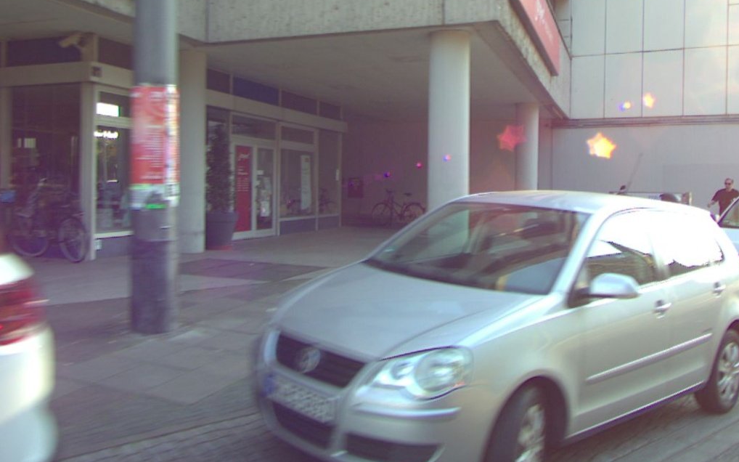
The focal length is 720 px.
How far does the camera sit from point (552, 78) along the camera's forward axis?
1747 cm

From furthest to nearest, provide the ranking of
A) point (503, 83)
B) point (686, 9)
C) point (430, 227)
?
point (686, 9) > point (503, 83) > point (430, 227)

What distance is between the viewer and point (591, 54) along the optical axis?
23.9m

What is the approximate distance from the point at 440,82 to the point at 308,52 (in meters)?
3.02

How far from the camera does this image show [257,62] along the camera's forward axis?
13.8 metres

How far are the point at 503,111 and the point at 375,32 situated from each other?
12.9 meters

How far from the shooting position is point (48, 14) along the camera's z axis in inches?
382

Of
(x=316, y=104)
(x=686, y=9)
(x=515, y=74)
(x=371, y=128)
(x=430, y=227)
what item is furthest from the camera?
(x=371, y=128)

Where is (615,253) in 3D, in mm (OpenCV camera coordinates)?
(1611, 141, 4898)

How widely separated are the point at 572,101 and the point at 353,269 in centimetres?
2098

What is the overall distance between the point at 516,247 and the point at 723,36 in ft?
65.3

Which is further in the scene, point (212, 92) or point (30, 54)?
point (212, 92)

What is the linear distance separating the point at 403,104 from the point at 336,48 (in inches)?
357

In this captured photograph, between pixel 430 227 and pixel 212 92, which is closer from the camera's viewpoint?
pixel 430 227

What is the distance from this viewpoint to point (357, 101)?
67.2 feet

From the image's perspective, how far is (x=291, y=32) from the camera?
11.0 metres

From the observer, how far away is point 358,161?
2739cm

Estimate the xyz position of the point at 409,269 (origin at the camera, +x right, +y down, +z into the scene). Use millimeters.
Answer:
(230, 213, 4312)

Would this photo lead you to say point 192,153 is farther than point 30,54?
Yes

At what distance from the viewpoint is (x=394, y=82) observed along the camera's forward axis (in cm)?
1653

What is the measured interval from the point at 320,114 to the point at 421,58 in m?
6.37

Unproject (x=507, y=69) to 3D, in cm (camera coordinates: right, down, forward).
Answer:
(278, -314, 1464)

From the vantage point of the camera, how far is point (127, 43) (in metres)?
11.7
